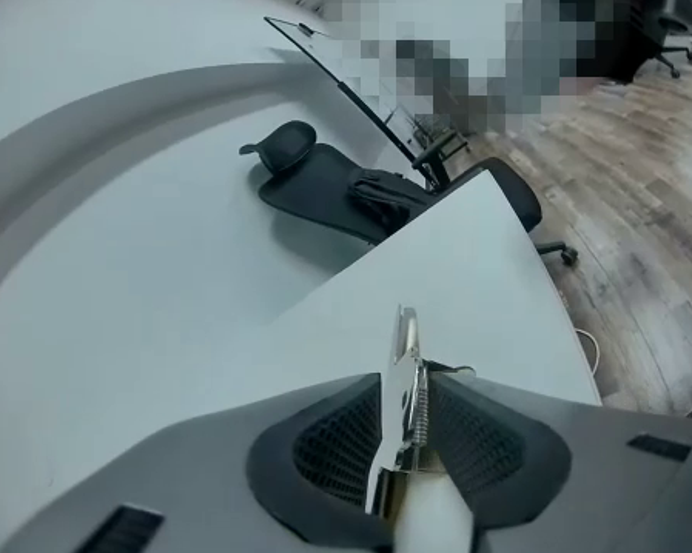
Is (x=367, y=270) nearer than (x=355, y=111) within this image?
Yes

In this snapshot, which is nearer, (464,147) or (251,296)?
(251,296)

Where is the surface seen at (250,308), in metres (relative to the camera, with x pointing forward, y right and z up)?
(0.678, -0.277, -0.093)

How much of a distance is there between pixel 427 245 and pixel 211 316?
0.58 meters

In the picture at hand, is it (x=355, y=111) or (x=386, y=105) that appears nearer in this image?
(x=386, y=105)

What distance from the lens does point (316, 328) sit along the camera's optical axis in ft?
1.26

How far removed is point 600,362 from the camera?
500 mm

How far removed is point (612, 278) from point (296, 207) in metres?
1.28

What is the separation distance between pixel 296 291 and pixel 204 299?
0.29 metres

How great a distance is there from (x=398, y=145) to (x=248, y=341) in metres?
1.38

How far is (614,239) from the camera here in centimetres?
59.5

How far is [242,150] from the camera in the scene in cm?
78.8

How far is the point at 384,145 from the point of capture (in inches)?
82.85

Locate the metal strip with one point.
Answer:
(406, 341)

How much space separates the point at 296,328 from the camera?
46.5 centimetres

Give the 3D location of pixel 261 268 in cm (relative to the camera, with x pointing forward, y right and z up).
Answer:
(75.6, -27.3, 2.3)

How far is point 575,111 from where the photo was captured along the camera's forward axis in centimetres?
107.4

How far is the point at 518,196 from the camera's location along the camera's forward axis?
2.065 feet
